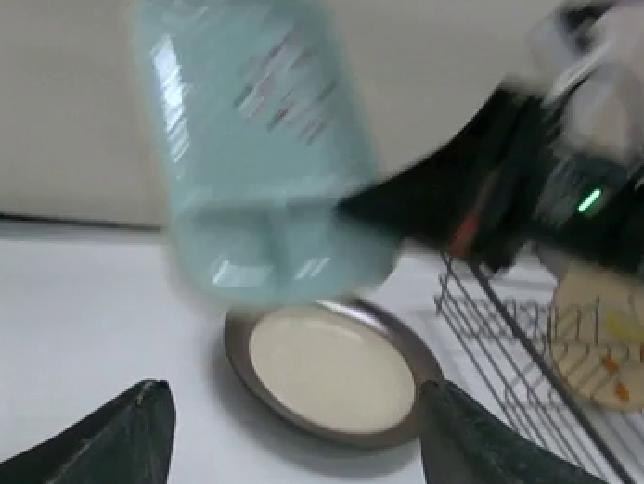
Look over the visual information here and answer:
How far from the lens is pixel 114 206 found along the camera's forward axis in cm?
79.3

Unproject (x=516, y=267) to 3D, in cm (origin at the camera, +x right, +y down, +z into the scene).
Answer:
(27.7, 3.8, 103.5)

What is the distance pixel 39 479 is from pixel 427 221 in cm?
33.1

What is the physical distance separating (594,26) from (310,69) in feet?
0.549

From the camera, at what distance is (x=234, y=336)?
0.660 m

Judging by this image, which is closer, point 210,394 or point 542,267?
point 210,394

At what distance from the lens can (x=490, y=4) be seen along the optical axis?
842 mm

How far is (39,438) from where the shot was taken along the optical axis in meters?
0.523

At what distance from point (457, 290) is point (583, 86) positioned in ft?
1.755

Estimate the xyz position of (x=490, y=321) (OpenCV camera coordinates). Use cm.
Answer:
(20.6, 9.8, 88.4)

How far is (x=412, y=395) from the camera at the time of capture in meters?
0.689

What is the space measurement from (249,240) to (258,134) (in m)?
0.072

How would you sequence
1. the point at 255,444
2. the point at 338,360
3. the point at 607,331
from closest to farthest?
the point at 255,444 → the point at 338,360 → the point at 607,331

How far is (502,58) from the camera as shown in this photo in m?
0.893

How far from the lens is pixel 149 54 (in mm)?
427

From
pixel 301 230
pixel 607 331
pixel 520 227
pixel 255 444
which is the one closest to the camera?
pixel 520 227

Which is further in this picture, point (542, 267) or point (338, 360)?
point (542, 267)

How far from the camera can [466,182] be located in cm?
39.3

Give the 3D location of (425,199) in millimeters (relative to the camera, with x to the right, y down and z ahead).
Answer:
(58, -23, 408)

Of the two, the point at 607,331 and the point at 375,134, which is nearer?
the point at 607,331

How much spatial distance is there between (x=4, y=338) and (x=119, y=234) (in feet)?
0.674

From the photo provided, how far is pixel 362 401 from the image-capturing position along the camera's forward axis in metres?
0.667

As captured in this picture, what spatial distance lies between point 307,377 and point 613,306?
0.359 meters
